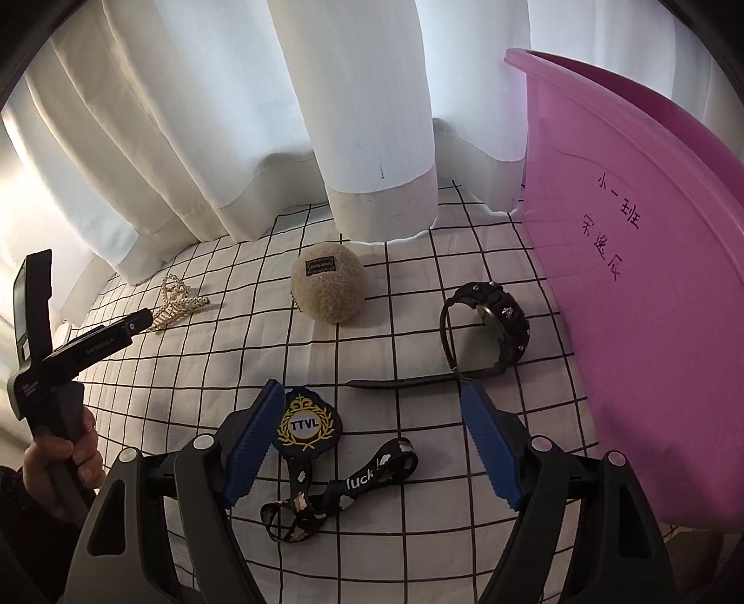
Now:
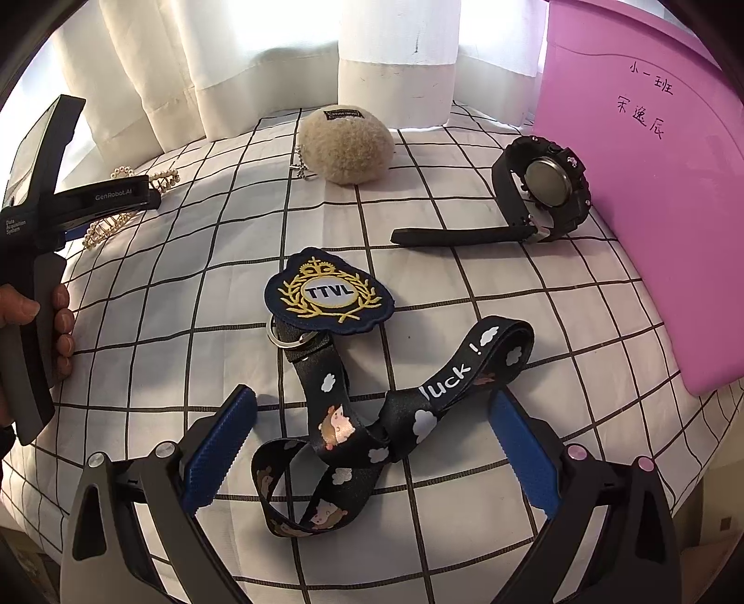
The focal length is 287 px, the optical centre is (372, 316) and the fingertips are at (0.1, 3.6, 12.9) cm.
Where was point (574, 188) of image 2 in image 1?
[508, 336]
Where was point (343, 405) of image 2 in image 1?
[305, 492]
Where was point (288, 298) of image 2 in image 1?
[280, 429]
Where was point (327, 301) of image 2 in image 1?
[301, 432]
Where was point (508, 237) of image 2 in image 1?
[438, 383]
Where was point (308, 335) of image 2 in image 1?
[287, 455]
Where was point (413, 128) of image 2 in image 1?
[399, 239]
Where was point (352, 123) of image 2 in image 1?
[323, 282]
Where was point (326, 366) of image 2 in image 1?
[302, 465]
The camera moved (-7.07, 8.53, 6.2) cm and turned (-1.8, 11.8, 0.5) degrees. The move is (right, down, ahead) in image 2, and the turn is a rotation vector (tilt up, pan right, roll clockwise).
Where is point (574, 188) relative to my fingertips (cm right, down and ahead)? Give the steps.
Same point in image 1: (508, 336)
Lens distortion: too large to triangulate
Estimated depth ≈ 13.0 cm
Right of the camera ≈ 12.4 cm
Down from the camera ≈ -7.9 cm
From the fingertips = (right, down, depth) − fingertips = (12.4, -7.9, 13.0) − (0.1, 3.6, 12.9) = (12.3, -11.5, 0.1) cm
Between the fingers? no
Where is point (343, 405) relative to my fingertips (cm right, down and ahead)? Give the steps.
Same point in image 1: (305, 492)
Lens distortion: too large to triangulate
Estimated depth ≈ 9.2 cm
Right of the camera = (x − centre x) × depth ÷ focal length = (343 − 372) × 9.2 ÷ 287 = -0.9 cm
Down from the camera = (y − centre y) × depth ÷ focal length = (405 − 316) × 9.2 ÷ 287 = 2.9 cm
From the fingertips = (right, down, depth) − fingertips = (-0.9, 2.9, 9.2) − (0.1, 3.6, 12.9) = (-1.0, -0.7, -3.7) cm
Between the fingers? maybe
